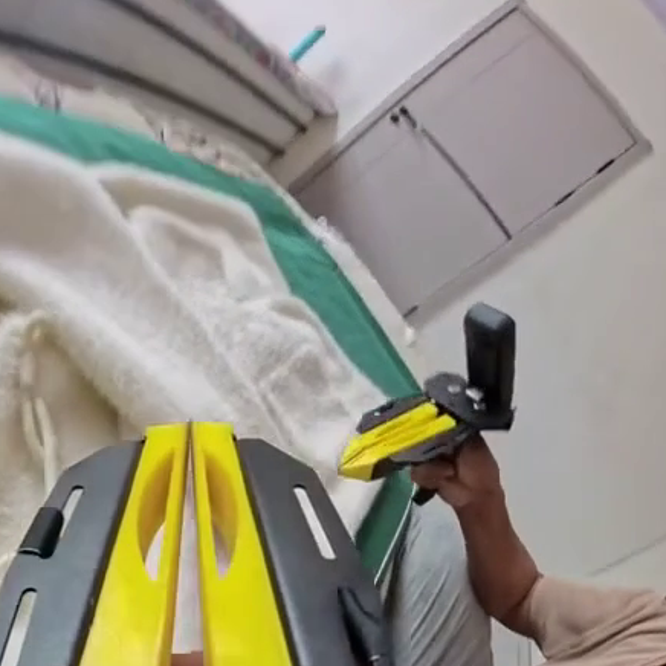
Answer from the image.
what is distance of the surface at column 370, row 116 to the camera
=> 2.88 m.
How far is the surface at column 559, row 349 from where the picture was taken?
=> 2.83 m.
How far away does the surface at column 57, row 121 sit from the point where this was shot?
=> 0.55 m.
Which has the larger depth value, the surface at column 255, row 304 or the surface at column 410, row 312?
=> The surface at column 410, row 312.
Judge whether the surface at column 71, row 379 lies more than 0.18 m away from the camera. Reply YES or NO.
=> YES.
the depth at the surface at column 393, row 236?
=> 3.02 m.
